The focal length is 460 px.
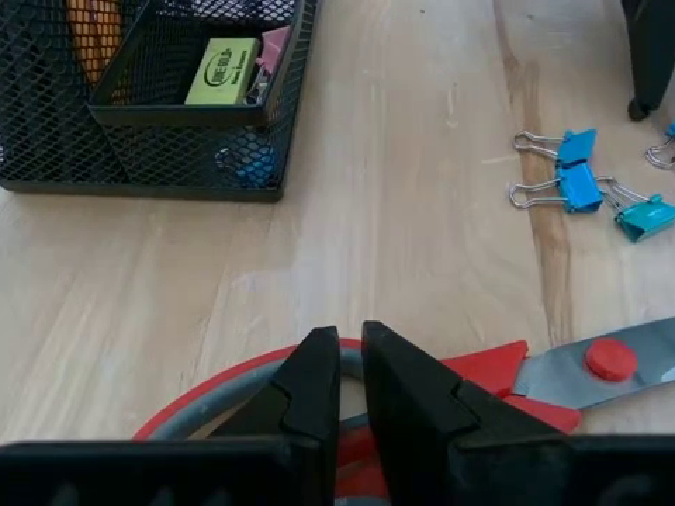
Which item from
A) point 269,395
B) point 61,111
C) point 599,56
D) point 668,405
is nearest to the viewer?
point 269,395

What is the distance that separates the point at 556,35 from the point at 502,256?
11.8 centimetres

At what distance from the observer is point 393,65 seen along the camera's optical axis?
0.193 meters

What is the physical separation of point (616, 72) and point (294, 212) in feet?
0.461

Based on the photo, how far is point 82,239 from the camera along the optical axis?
5.85 inches

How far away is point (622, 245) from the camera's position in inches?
5.65

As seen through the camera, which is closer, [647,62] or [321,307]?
[321,307]

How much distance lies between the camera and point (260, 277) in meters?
0.139

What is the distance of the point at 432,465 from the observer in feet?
0.212

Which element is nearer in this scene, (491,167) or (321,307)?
(321,307)

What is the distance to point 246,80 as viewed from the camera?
0.184m

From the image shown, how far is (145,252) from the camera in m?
0.145

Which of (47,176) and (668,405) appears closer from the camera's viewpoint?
(668,405)

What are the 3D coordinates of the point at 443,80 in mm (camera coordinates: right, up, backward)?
(42, 69, -187)

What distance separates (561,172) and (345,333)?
91 mm

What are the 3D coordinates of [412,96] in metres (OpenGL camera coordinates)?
(0.029, 0.062, -0.183)

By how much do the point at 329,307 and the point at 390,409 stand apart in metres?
0.054

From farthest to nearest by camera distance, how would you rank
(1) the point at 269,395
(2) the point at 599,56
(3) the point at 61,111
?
1. (2) the point at 599,56
2. (3) the point at 61,111
3. (1) the point at 269,395

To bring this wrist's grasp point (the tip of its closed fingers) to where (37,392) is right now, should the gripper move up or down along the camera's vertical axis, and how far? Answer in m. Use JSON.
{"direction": "down", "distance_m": 0.019}

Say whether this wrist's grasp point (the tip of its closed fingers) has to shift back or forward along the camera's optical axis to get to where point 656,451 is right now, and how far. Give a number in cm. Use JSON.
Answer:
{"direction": "back", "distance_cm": 7.3}

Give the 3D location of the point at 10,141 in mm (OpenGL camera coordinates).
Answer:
(-113, 39, -148)

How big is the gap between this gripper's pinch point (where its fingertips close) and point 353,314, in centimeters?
2.3

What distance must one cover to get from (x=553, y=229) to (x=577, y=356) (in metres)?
0.047

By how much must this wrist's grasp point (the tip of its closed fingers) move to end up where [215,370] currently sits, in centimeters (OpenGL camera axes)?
(-3.6, -1.2, -1.4)

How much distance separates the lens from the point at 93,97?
134mm

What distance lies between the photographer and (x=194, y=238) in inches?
5.82

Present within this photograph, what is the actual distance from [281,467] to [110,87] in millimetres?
144
